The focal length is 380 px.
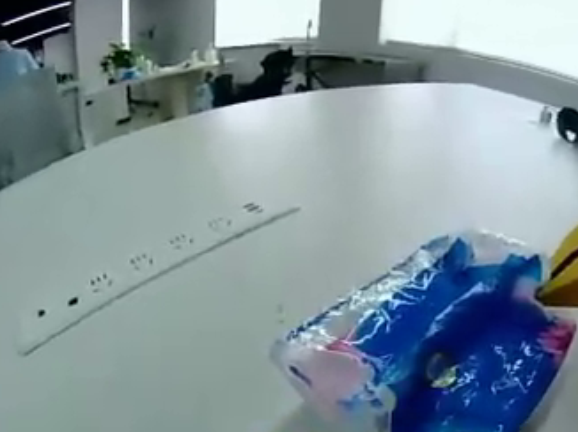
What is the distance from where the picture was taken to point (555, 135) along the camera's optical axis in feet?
2.49

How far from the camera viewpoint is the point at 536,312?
15.9 centimetres

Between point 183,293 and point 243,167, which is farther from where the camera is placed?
point 243,167

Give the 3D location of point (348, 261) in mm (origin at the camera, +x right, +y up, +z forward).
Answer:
(47, -36, 293)

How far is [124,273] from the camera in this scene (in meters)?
0.30

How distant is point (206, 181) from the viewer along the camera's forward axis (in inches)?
18.51

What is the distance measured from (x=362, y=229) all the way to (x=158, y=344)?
202 millimetres

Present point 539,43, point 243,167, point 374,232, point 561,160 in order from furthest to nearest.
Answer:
point 539,43 > point 561,160 > point 243,167 > point 374,232

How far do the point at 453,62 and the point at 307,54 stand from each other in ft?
3.46

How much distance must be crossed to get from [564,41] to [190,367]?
236.9cm

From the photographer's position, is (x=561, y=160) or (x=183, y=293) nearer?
(x=183, y=293)

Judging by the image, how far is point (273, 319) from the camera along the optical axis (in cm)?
23.9

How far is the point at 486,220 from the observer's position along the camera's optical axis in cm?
34.9

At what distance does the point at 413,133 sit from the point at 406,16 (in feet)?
7.17

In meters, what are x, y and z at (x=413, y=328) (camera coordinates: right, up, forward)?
(0.053, -0.048, 0.150)

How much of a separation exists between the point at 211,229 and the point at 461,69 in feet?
7.54

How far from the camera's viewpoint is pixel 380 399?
0.12 m

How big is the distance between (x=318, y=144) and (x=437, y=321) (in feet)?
1.50

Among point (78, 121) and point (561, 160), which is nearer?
point (561, 160)

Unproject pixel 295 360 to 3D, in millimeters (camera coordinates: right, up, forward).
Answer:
(1, -60, 150)

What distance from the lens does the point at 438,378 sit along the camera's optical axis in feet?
0.45

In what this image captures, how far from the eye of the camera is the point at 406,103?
934 mm

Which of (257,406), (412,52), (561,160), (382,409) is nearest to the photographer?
(382,409)
